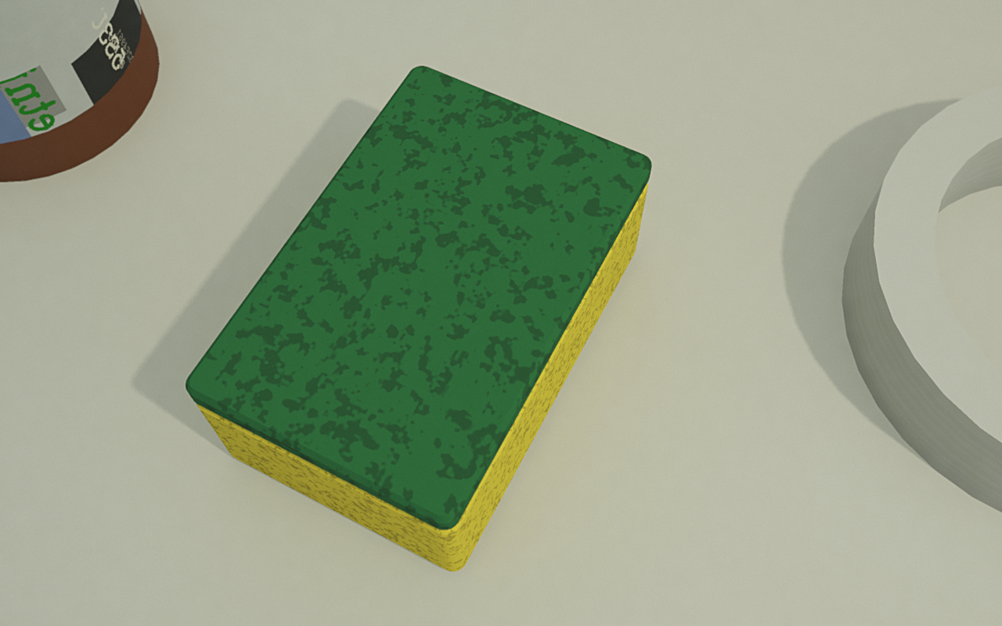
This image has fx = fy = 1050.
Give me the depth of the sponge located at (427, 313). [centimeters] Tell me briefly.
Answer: Looks like 19.7 cm.
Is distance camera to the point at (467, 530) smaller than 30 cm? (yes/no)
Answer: Yes.
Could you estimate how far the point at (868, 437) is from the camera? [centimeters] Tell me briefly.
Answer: Around 22.3 cm.
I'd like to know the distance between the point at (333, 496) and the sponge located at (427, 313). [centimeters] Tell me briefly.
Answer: 4.1 cm
